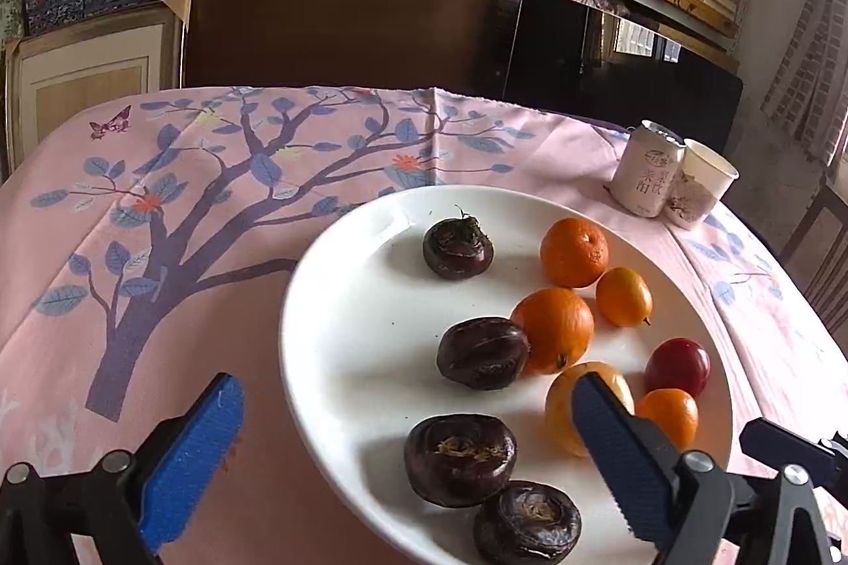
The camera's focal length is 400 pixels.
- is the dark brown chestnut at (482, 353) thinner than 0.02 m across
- No
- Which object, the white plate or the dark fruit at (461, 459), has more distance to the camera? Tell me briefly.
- The white plate is the farther one.
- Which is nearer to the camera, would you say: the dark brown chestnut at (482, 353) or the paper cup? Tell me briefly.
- Pretty sure it's the dark brown chestnut.
